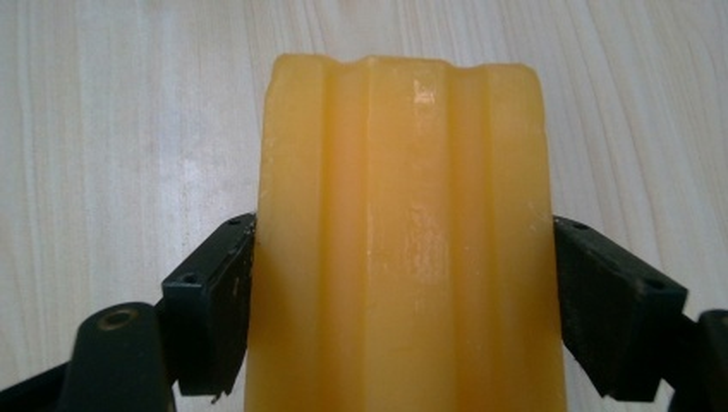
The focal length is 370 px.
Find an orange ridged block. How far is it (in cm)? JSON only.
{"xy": [406, 308], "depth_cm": 7.6}
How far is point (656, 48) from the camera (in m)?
0.193
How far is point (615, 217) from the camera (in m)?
0.179
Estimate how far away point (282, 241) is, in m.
0.080
